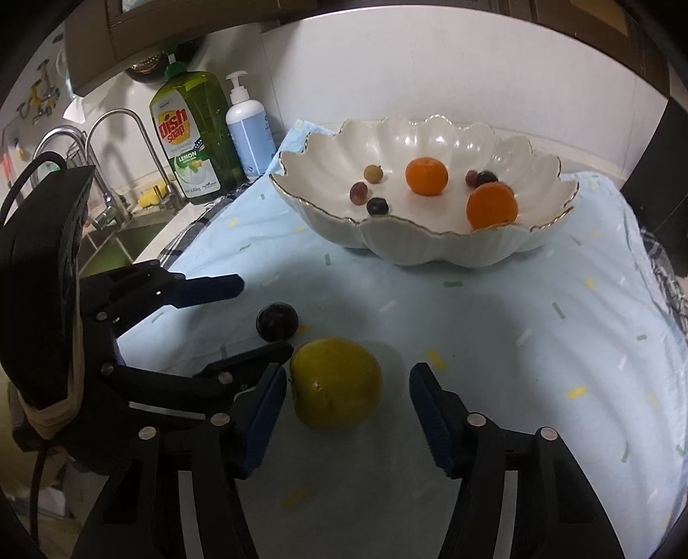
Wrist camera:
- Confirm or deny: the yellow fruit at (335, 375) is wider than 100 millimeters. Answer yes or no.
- No.
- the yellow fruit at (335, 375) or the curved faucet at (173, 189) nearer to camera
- The yellow fruit.
